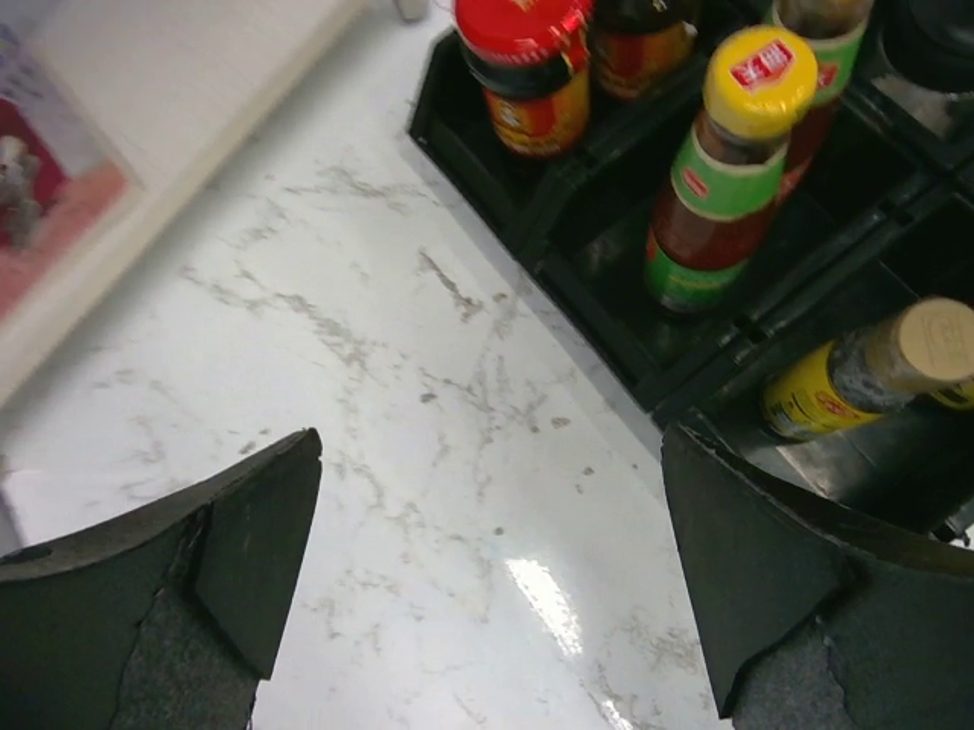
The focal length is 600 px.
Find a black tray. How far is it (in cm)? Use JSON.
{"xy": [901, 467], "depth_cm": 32.3}
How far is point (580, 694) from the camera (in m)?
0.329
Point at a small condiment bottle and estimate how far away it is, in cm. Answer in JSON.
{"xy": [871, 371], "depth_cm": 21.4}
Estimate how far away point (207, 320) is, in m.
0.424
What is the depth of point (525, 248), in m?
0.349
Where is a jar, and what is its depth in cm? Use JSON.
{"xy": [525, 46], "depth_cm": 27.0}
